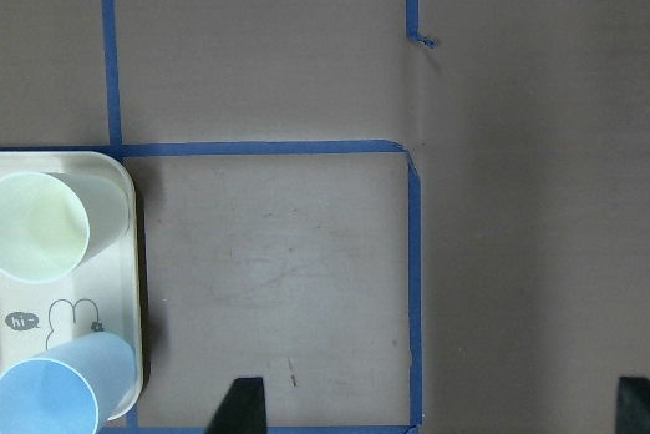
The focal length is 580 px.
Were the cup moved across to the gripper's other side, would it appear left of the gripper in the image?
=> no
The cup would linger in the frame longest under a pan in which direction, left or right?
=> left
